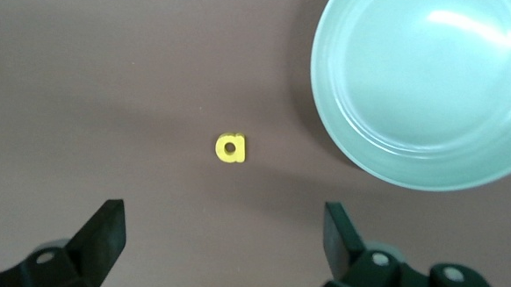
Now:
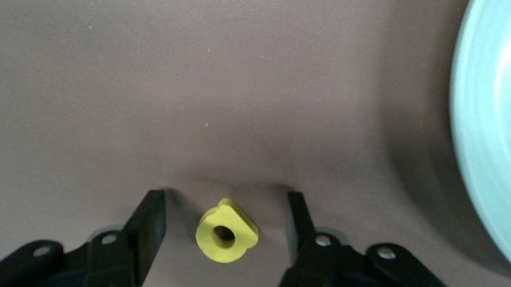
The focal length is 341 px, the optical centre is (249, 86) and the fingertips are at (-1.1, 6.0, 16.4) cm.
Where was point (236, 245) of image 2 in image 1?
[236, 153]
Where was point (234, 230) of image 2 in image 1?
[235, 144]
